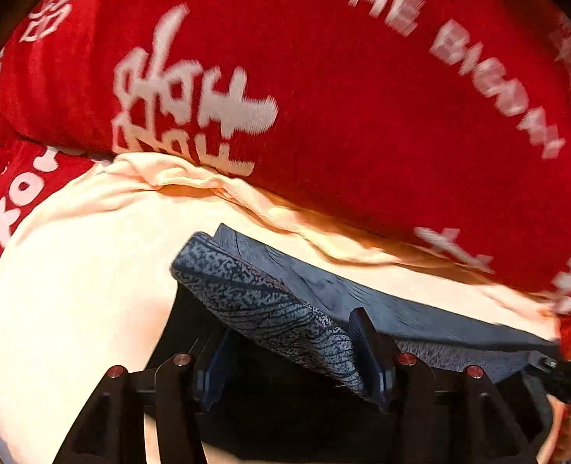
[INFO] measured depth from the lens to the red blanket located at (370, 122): 18 cm
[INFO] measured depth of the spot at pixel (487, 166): 17 cm
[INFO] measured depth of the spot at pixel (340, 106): 18 cm
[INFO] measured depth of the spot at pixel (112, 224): 19 cm
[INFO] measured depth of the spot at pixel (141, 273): 18 cm
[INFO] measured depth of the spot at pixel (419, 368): 7 cm
